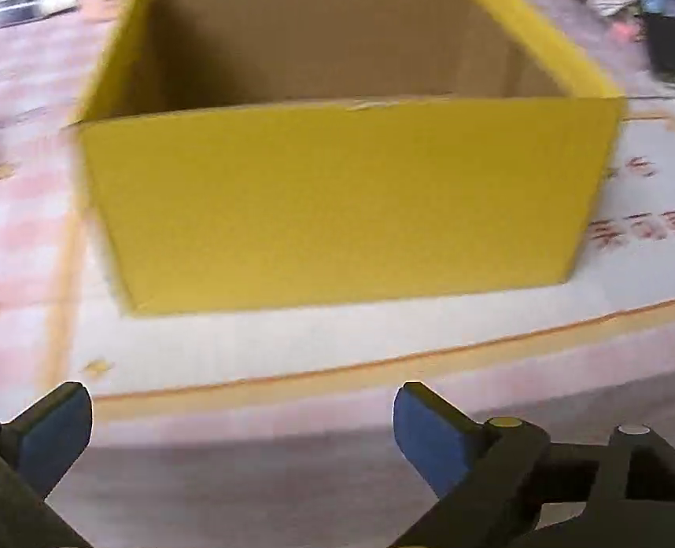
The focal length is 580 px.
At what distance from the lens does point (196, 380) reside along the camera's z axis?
0.274 meters

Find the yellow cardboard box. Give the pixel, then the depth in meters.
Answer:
[339,209], 0.260 meters

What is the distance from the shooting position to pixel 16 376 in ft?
0.874

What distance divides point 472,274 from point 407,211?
6.2 cm

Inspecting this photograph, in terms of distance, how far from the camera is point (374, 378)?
0.922 ft

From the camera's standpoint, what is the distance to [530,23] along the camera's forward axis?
1.022ft

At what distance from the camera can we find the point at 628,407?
0.970 ft

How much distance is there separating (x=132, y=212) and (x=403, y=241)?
4.97 inches

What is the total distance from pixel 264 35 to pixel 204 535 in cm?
33.9

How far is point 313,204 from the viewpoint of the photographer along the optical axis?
25.6 cm

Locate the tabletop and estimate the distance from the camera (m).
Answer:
[339, 358], 0.288 m

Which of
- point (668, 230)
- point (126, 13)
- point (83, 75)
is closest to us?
point (126, 13)

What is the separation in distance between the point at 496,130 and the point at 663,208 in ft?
0.734

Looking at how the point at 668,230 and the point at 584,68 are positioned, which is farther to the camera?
the point at 668,230

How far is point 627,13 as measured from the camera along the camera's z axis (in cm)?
58.3

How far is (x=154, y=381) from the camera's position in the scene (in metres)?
0.273

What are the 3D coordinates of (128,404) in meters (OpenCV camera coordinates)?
(-0.097, 0.063, 0.262)

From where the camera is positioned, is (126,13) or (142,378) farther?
(126,13)

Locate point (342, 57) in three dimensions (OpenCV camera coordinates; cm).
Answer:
(0.7, -16.6, 43.2)
